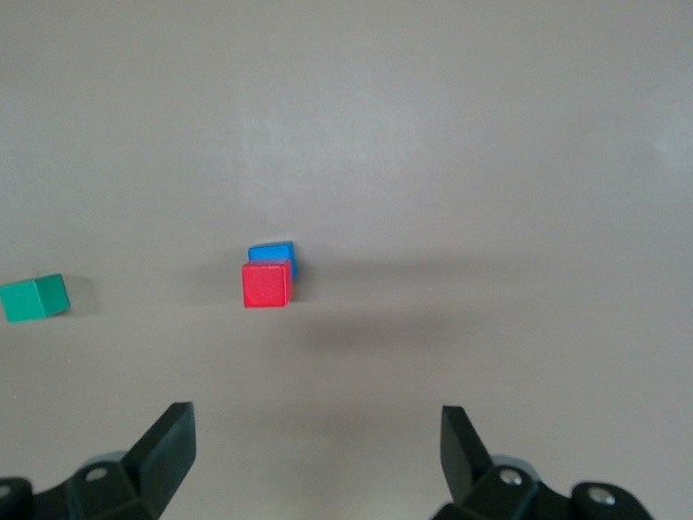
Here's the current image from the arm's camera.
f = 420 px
the red block near (267, 287) lateral position vs fingertips (centimeters):
7.8 left
distance, fingertips to the blue block near (279, 249) (centimeters):
37.3
the red block near (267, 287) camera range (centimeters):
47.2
